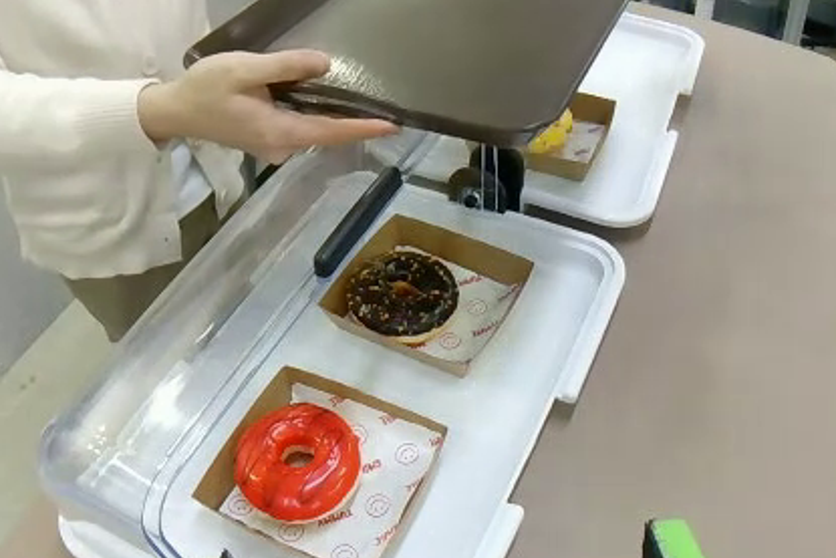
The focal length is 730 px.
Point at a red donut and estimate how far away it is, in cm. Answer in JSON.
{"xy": [283, 486], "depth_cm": 48.3}
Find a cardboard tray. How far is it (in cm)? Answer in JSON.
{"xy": [403, 230], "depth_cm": 65.4}
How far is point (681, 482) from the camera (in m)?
0.509
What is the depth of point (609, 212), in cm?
66.4
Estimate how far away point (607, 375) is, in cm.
57.2
